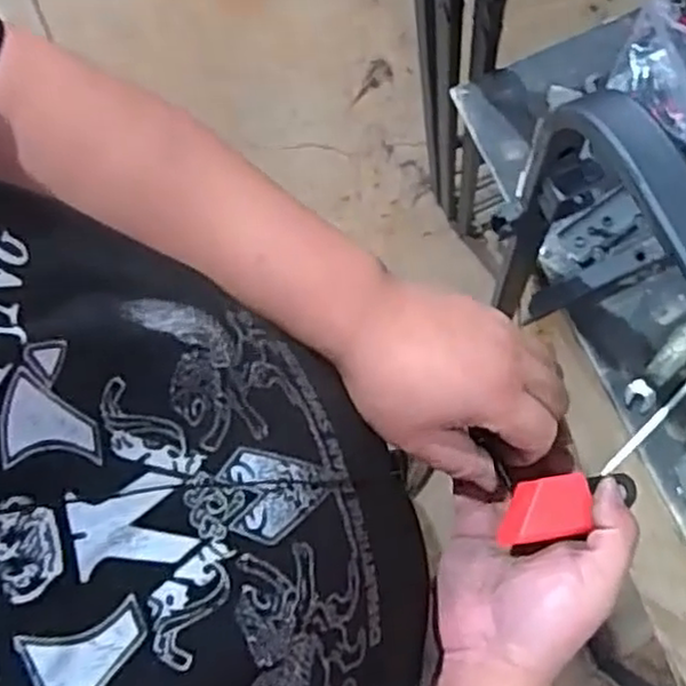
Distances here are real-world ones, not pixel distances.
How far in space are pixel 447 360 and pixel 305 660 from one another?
160 mm

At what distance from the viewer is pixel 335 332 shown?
41.6cm

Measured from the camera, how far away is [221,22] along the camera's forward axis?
1846 mm

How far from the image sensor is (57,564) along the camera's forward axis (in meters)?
0.268

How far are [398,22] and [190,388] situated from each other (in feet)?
5.106

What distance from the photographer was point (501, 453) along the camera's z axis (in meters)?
0.449

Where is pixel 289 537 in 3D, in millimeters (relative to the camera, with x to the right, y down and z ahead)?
(-16, 77, 329)

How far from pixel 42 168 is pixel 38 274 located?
10.9 centimetres

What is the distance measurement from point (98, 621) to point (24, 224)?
139 millimetres

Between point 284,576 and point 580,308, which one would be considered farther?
point 580,308

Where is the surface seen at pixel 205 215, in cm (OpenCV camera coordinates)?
(-6.2, -6.3, 39.7)

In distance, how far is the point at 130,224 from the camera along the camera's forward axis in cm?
39.3

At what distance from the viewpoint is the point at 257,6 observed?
1811 millimetres

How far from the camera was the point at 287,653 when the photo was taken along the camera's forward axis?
12.06 inches

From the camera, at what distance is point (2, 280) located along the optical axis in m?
0.277

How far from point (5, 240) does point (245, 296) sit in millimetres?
134

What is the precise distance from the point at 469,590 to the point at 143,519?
0.699ft

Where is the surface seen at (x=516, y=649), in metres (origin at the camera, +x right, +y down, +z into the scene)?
(0.093, 0.158, 0.402)

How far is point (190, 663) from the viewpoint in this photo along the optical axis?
0.891 feet

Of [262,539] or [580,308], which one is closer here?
[262,539]
